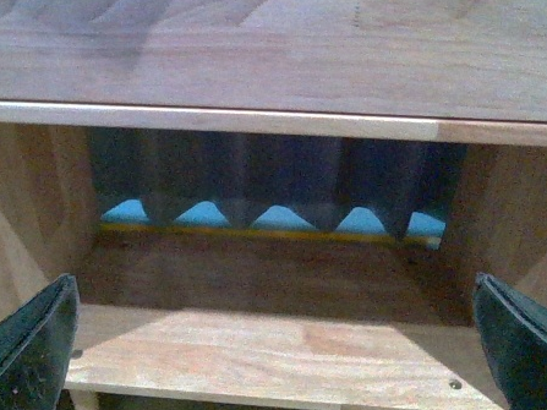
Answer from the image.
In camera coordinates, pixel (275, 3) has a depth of 321 millimetres.
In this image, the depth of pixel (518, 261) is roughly 557 millimetres.
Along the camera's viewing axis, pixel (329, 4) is 321 millimetres out.
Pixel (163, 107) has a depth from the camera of 373 millimetres.
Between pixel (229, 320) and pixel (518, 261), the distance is 361 millimetres.
